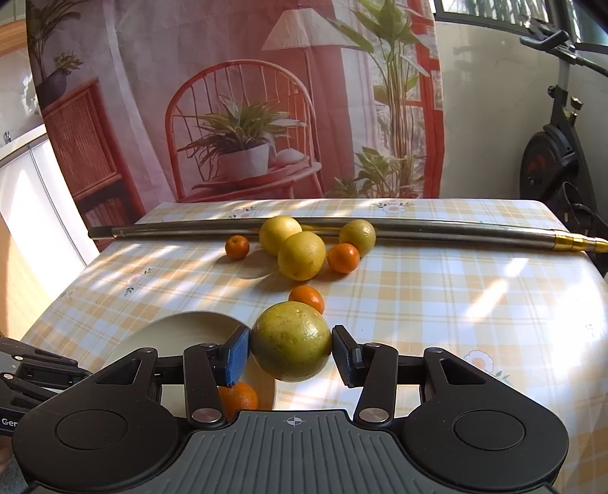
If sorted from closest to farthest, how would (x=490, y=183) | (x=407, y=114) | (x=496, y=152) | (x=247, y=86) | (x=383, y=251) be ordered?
(x=383, y=251)
(x=247, y=86)
(x=407, y=114)
(x=496, y=152)
(x=490, y=183)

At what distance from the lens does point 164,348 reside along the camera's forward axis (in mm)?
278

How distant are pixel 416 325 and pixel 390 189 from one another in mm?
746

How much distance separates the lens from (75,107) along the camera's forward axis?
1.590 ft

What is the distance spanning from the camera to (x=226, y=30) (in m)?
0.510

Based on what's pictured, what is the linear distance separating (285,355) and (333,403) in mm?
124

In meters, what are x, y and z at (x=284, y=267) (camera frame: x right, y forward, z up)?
(-0.007, 0.322, -0.002)

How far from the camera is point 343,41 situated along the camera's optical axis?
593mm

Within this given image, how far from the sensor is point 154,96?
1.836ft

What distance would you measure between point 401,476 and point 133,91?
0.800 metres

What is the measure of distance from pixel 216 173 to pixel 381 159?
0.512 m

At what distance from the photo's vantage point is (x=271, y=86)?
630 millimetres

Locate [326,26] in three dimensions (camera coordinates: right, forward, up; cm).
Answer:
(9.4, 55.6, 64.0)

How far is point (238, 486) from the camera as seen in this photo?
3.7 cm

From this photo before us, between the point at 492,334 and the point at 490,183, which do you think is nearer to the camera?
the point at 492,334

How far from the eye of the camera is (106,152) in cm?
59.0

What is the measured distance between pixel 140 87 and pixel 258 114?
1.065ft

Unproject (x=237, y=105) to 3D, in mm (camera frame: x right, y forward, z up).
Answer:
(-137, 636, 410)

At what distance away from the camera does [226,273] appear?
38.2cm

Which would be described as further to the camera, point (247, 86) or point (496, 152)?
point (496, 152)

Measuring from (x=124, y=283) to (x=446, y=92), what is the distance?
139.4 centimetres

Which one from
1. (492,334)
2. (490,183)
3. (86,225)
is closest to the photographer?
(492,334)

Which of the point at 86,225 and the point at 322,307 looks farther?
the point at 86,225
